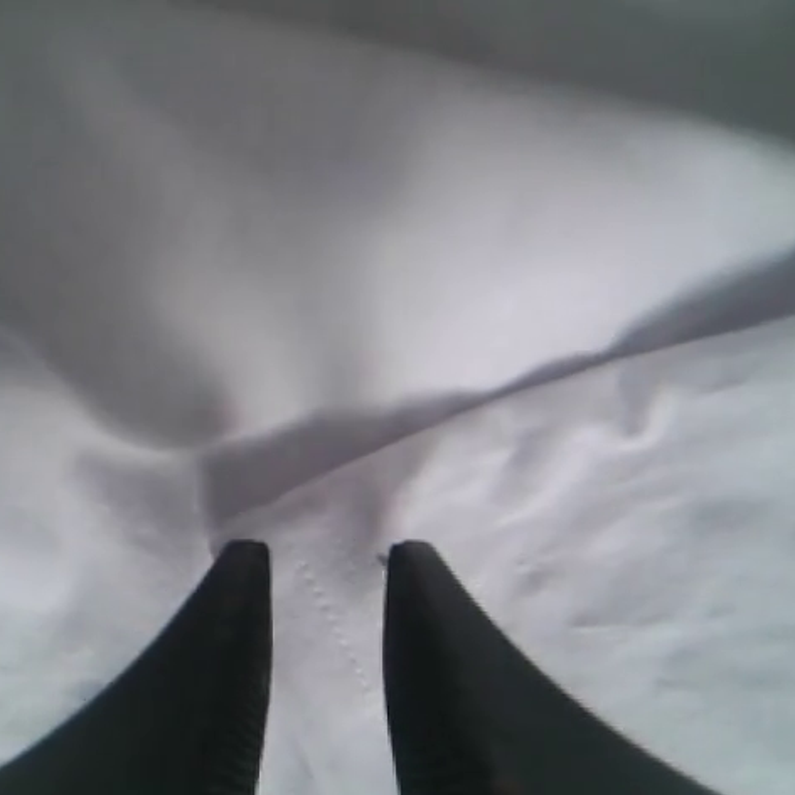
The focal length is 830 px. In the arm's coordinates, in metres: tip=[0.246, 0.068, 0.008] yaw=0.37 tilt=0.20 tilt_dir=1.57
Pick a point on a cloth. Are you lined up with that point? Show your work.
Cloth: pixel (117, 245)
Going straight down, the gripper lands at: (314, 553)
Offset right in the image ~ -0.031 m
Offset up in the image ~ 0.048 m
Image right, in the arm's axes = (cos(yaw), sin(yaw)) = (cos(0.37), sin(0.37)) = (0.932, 0.362)
Image up, in the arm's axes = (-sin(yaw), cos(yaw)) = (-0.362, 0.932)
Move = offset right * image right + offset up * image up = -0.031 * (0.932, 0.362) + 0.048 * (-0.362, 0.932) = (-0.046, 0.034) m
New position = tip + move = (0.246, 0.068) + (-0.046, 0.034) = (0.200, 0.102) m
Length of the move = sqrt((-0.046)**2 + 0.034**2) = 0.057 m
Lined up (within 0.02 m)? 0.057 >= 0.02, so no
